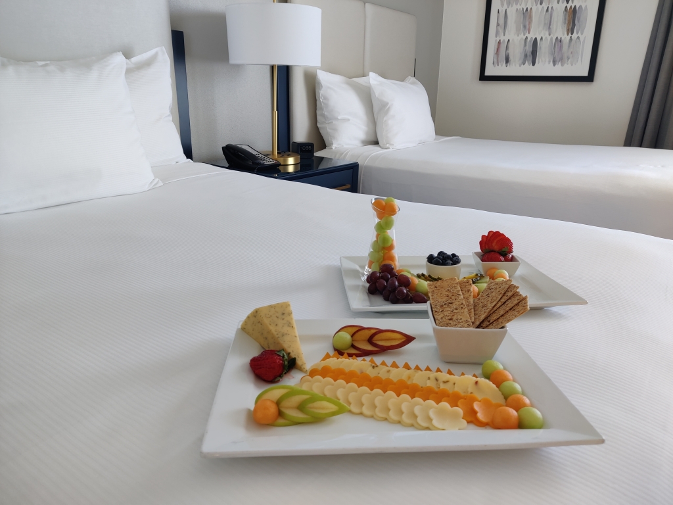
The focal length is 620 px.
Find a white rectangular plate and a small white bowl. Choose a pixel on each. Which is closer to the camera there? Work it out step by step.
White rectangular plate: pixel (373, 432), depth ≈ 52.6 cm
Small white bowl: pixel (466, 342), depth ≈ 62.2 cm
Depths: 52.6 < 62.2
Closer: white rectangular plate
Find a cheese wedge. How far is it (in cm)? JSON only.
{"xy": [276, 331], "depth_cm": 62.9}
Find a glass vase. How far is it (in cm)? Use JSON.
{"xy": [383, 235], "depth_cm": 84.8}
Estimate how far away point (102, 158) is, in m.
1.199
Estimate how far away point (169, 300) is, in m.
0.768
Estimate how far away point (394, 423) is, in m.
0.540
